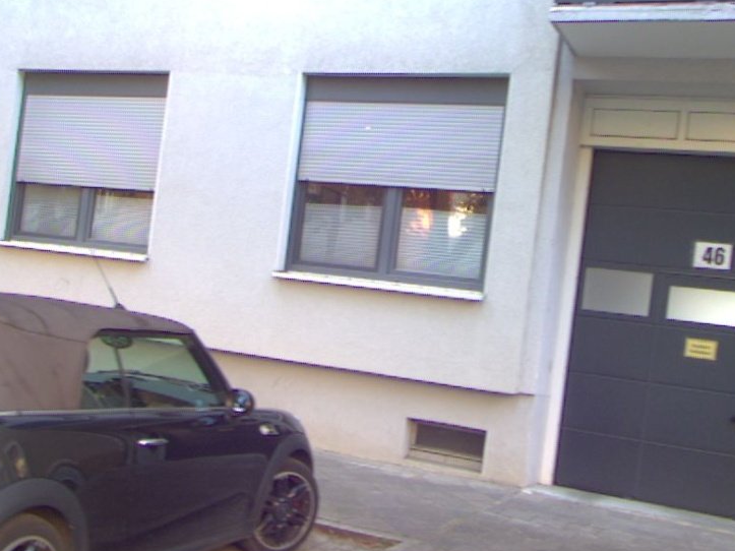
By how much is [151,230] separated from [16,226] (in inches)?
82.1

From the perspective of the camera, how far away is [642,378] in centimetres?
900

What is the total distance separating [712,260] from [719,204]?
0.48 metres

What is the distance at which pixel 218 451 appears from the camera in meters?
5.23

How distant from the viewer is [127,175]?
10.8 metres

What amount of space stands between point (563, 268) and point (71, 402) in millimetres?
5758

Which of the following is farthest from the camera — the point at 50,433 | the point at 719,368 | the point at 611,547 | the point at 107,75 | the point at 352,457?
the point at 107,75

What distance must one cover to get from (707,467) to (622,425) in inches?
31.1

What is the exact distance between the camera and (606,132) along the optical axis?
9206 mm

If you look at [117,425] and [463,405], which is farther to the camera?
[463,405]

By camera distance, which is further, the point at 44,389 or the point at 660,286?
the point at 660,286

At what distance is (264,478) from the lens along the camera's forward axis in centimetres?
573

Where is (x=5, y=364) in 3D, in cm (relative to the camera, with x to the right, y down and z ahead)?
(-146, 35, 403)

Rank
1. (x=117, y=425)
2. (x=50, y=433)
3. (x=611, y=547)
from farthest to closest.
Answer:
(x=611, y=547) > (x=117, y=425) > (x=50, y=433)

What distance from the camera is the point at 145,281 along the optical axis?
10492 millimetres

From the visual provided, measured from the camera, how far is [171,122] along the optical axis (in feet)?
34.7

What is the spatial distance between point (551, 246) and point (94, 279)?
496 centimetres

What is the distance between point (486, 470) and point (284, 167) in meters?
3.43

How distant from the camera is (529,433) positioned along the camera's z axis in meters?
8.79

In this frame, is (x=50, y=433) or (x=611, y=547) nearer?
(x=50, y=433)

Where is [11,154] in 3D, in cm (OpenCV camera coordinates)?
(-407, -132, 1153)

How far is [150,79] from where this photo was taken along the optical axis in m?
10.8

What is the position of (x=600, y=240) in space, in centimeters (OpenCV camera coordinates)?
(214, -30, 926)
